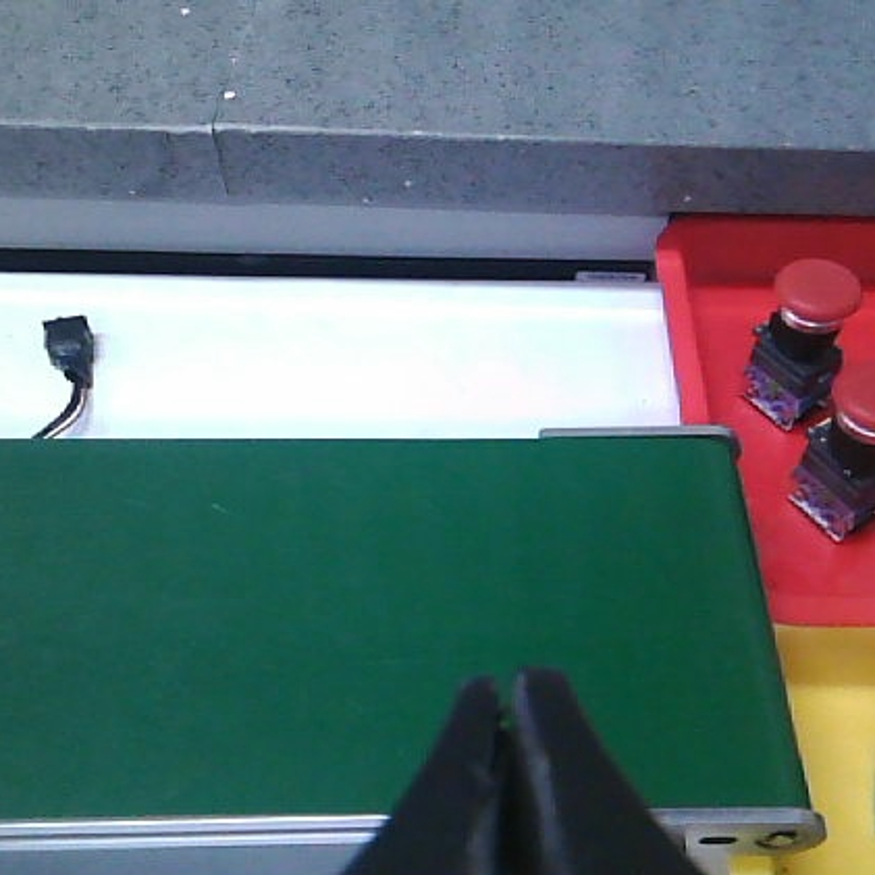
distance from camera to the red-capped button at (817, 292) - 44.3 centimeters
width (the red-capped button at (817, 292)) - 3.6 centimeters
